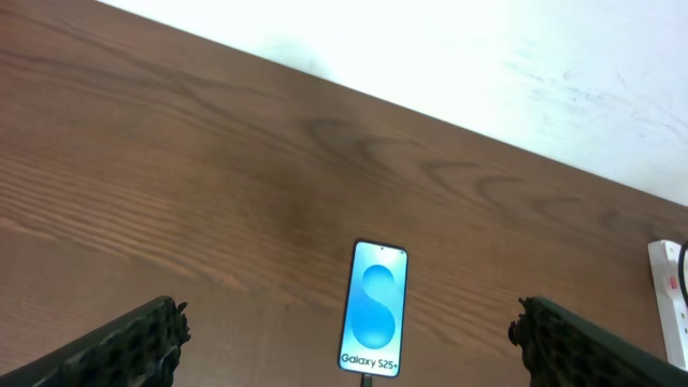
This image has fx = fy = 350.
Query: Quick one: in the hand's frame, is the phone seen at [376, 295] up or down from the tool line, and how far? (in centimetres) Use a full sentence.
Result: The TCP, moving up or down in the gripper frame to center on the phone seen at [376, 295], needs to go 23.9 centimeters down.
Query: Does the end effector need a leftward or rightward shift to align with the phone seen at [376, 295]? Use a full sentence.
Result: The side of the gripper that the phone seen at [376, 295] is on is the right.
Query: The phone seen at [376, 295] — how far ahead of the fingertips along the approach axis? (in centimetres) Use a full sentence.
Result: Counting only the direction the gripper points, the phone seen at [376, 295] is ahead of the jaw tips by 27.2 centimeters.
